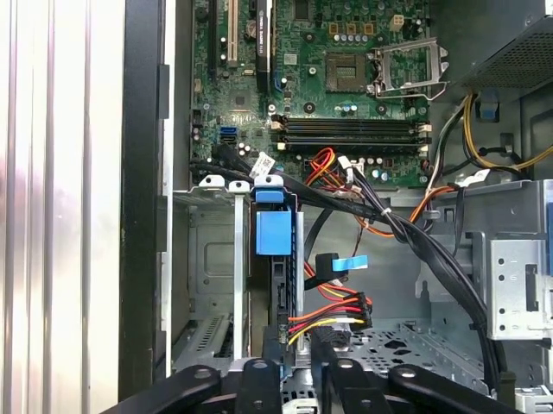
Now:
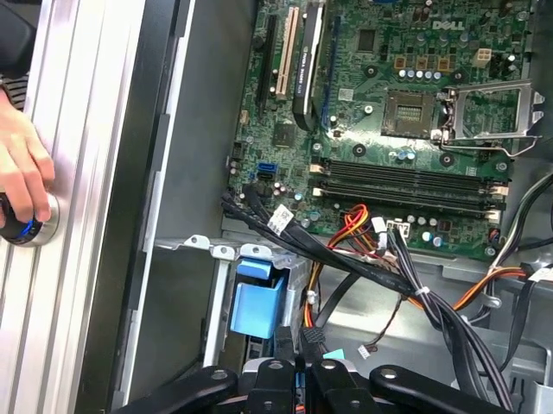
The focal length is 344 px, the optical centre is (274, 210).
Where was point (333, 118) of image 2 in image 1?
[283, 80]
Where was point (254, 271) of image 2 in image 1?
[273, 196]
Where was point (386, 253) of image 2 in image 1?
[353, 186]
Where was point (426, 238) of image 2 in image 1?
[375, 175]
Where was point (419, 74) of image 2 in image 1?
[350, 38]
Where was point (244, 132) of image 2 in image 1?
[200, 100]
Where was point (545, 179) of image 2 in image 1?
[453, 117]
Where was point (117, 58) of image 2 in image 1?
[38, 33]
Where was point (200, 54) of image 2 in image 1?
hidden
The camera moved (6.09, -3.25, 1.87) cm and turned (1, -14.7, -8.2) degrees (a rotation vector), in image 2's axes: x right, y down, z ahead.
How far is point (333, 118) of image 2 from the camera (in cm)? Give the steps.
In image 1: (283, 80)
Lens distortion: small
Corrected for the turn = (283, 80) rotated by (-1, 14.7, 8.2) degrees = (393, 90)
Disparity in x = 393 − 333 = 60 px
Pixels from centre = 393 − 274 = 119 px
Depth = (focal length × move right − pixels from centre × move ahead) / disparity = (344 × 6.09 − 119 × 1.87) / 60 = (2094.96 − 222.53) / 60 = 1872.43 / 60 = 31.2 cm
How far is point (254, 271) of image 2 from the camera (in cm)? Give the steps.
In image 1: (273, 196)
Lens distortion: small
Corrected for the turn = (273, 196) rotated by (-1, 14.7, 8.2) degrees = (365, 208)
Disparity in x = 365 − 254 = 111 px
Pixels from centre = 365 − 274 = 91 px
Depth = (focal length × move right − pixels from centre × move ahead) / disparity = (344 × 6.09 − 91 × 1.87) / 111 = (2094.96 − 170.17) / 111 = 1924.79 / 111 = 17.3 cm
